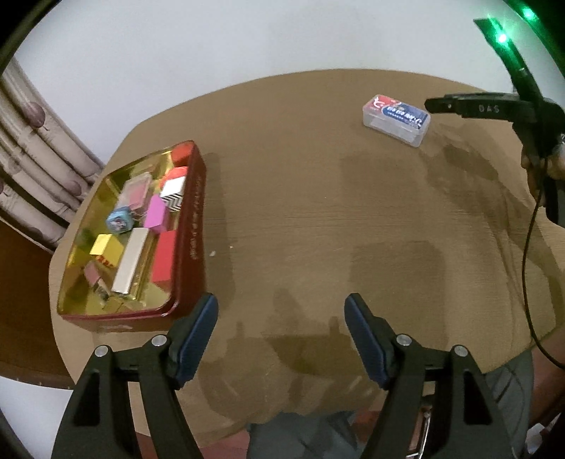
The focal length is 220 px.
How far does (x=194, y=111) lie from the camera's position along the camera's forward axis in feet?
1.326

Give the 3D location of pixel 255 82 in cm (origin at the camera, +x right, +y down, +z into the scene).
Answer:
(-6.0, -35.8, 40.4)

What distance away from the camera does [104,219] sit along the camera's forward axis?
25.3 cm

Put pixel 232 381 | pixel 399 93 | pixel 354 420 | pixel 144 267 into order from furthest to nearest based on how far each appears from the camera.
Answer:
pixel 399 93, pixel 144 267, pixel 232 381, pixel 354 420

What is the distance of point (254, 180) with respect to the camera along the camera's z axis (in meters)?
0.252

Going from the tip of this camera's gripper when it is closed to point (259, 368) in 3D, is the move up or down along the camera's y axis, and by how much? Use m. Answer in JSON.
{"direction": "down", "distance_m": 0.074}

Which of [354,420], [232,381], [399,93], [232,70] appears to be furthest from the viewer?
[232,70]

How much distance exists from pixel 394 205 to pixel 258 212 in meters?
0.142

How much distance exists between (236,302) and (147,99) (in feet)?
2.016

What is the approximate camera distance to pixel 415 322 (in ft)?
0.489

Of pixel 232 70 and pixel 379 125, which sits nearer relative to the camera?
pixel 379 125

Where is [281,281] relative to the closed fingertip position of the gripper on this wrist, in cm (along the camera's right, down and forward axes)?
(0.1, 0.2, 6.2)

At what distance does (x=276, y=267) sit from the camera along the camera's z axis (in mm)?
199

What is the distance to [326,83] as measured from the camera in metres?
0.336

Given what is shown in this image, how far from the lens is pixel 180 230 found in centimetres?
18.2

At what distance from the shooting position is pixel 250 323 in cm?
18.2

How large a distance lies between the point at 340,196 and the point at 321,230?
0.144 ft

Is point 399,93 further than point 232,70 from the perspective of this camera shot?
No

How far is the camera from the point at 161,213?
0.769 feet

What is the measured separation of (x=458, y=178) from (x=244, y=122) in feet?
1.063

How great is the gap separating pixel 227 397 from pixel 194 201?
20.1cm

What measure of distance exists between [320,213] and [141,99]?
61.5cm

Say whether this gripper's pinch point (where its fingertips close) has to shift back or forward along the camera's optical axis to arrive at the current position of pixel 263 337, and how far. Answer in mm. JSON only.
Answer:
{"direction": "forward", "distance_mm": 43}

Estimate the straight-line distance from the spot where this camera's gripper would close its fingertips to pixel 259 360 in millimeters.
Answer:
78

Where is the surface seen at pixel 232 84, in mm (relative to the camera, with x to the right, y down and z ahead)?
(-117, -378, 425)

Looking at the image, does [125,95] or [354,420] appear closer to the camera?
[354,420]

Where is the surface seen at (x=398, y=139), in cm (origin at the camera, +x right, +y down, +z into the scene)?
(15.0, -12.9, 23.1)
